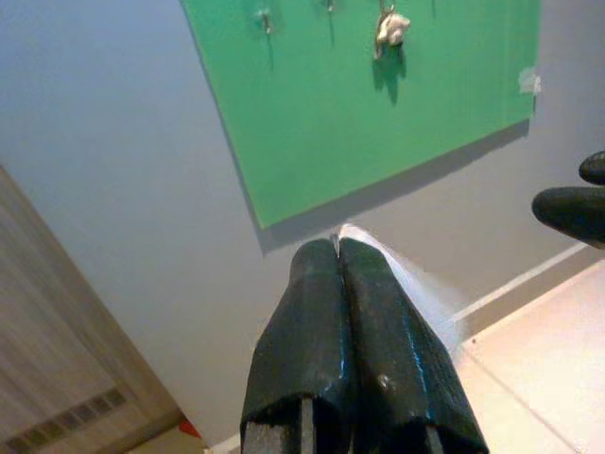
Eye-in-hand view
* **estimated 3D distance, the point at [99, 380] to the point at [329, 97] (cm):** 75.6
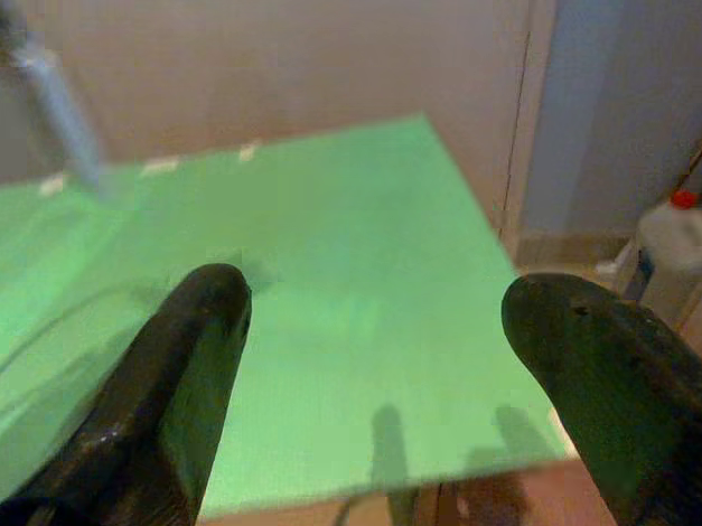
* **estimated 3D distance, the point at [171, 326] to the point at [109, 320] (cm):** 33.8
